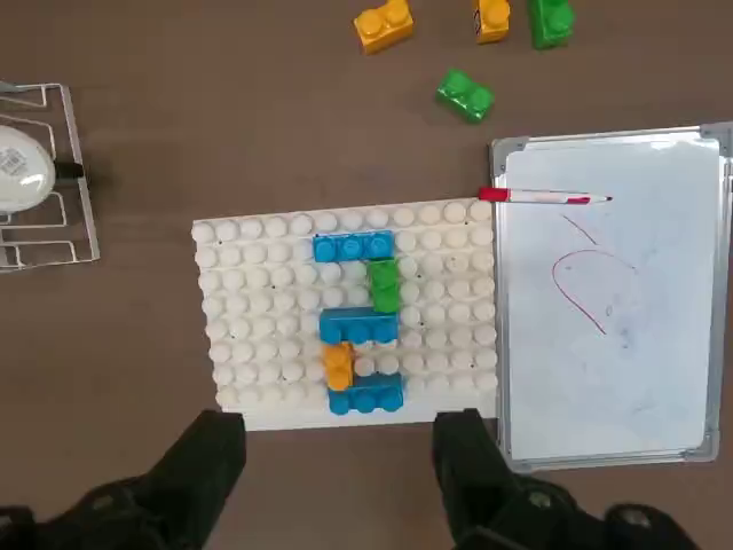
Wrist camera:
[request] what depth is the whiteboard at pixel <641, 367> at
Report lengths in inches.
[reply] 23
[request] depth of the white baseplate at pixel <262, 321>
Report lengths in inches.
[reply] 23
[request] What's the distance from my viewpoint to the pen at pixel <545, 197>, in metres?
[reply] 0.54
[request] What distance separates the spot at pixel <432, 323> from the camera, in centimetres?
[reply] 57
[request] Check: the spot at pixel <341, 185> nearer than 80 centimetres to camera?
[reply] Yes
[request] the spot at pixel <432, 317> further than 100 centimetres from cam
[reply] No
